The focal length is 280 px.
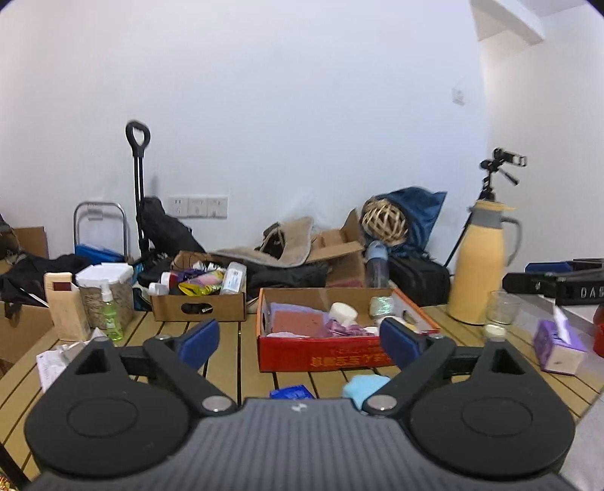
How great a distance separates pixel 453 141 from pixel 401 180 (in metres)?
0.406

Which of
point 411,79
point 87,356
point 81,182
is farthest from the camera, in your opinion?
point 411,79

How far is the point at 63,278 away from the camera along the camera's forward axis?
39.8 cm

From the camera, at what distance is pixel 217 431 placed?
0.049 metres

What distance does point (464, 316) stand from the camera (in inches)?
24.18

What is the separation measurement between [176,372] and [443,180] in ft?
4.862

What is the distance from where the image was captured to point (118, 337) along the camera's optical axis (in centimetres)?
47.0

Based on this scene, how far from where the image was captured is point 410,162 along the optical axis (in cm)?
122.2

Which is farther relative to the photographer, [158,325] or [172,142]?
[172,142]

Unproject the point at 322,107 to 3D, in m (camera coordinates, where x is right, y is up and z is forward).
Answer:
(0.090, 0.622, 1.095)

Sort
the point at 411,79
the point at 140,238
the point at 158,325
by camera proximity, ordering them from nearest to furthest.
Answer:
the point at 158,325
the point at 140,238
the point at 411,79

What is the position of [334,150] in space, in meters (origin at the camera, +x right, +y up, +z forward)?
(0.144, 0.438, 1.149)

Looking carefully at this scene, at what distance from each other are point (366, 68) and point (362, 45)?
0.414 feet

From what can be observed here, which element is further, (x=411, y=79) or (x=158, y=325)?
(x=411, y=79)

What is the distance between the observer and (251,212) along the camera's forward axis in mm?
1149

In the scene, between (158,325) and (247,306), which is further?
(247,306)

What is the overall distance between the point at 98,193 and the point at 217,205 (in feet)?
1.856

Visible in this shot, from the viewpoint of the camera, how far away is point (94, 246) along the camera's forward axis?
1.025 m

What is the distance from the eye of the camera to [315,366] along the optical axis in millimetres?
444

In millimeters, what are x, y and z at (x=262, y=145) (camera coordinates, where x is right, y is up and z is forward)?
(-159, 438, 1092)

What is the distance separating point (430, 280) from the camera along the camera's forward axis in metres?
0.918

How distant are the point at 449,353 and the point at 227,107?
46.86 inches

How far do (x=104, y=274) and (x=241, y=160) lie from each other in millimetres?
754
